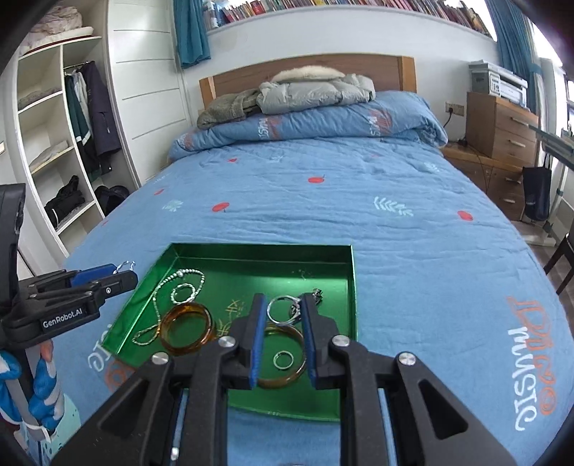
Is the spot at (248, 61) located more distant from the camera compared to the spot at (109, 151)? yep
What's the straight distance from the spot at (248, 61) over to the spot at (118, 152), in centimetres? 111.3
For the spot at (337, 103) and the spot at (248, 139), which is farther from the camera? spot at (248, 139)
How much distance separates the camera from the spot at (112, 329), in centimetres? 21.0
